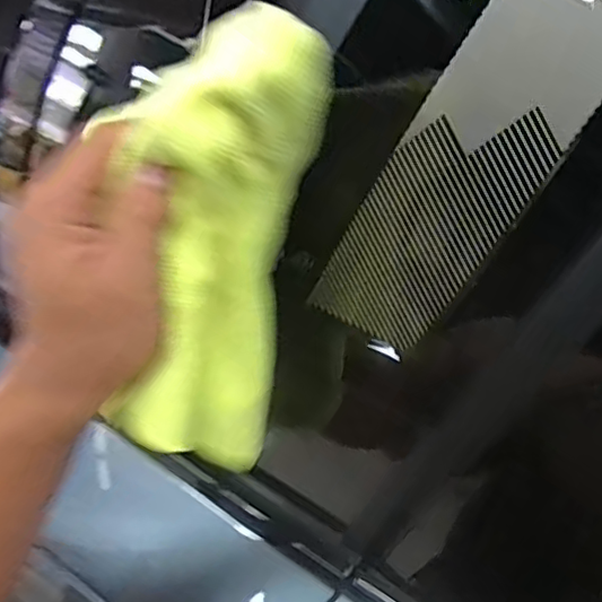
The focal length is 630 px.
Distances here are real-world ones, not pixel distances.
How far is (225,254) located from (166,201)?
0.030 m

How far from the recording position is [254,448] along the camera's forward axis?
36.9 centimetres

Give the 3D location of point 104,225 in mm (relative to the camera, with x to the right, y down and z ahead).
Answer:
(-76, -28, 285)

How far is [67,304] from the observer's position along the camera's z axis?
284 millimetres

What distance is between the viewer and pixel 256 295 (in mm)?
320

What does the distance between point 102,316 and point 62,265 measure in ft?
0.084

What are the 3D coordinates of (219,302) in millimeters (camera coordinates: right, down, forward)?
(-34, 2, 301)

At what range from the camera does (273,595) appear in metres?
0.519

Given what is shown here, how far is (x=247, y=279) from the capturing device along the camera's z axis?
1.016ft

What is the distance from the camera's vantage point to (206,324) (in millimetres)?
301

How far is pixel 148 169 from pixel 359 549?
249mm

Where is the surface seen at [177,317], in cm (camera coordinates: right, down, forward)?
(-5.1, 0.9, 29.4)

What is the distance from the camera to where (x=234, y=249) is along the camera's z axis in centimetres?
29.5

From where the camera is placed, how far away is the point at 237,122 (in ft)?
0.853

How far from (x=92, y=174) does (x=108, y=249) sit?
2.9 cm

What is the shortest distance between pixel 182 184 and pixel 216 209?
0.62 inches

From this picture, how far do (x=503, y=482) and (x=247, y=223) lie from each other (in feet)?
1.628

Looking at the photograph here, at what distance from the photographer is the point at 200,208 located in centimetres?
28.7
